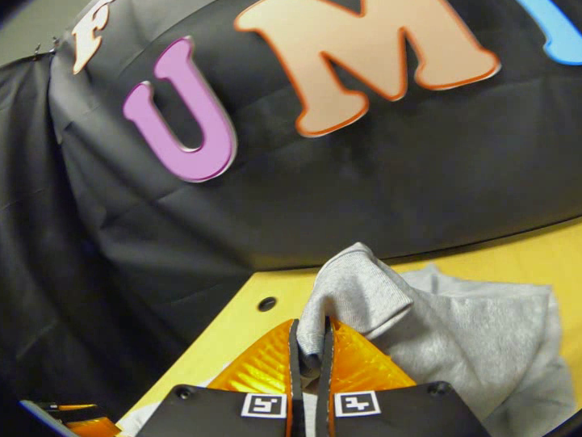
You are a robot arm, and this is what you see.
Depth to the spot at pixel 124,262, please.
roughly 65.8 centimetres
Is the spot at pixel 364,233 less than 70 centimetres from the camera?
yes
Range to the spot at pixel 458,229?
roughly 40.0 centimetres
In this photo, does the spot at pixel 353,295 lie less than 20 centimetres from the point the shot was taken from?
yes
